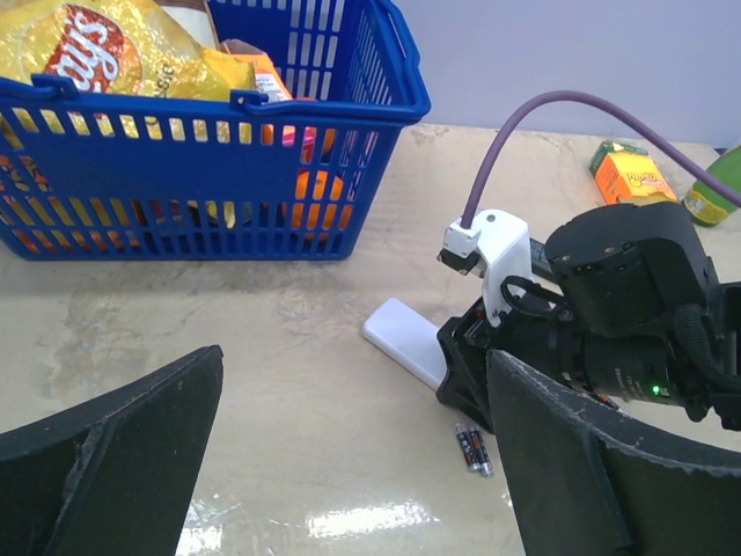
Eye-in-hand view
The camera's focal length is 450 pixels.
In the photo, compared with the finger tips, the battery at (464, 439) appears lower.
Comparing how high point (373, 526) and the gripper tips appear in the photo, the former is lower.
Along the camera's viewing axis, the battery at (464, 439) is 39.6 centimeters out.
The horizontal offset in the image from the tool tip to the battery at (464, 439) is 8.5 centimeters right.
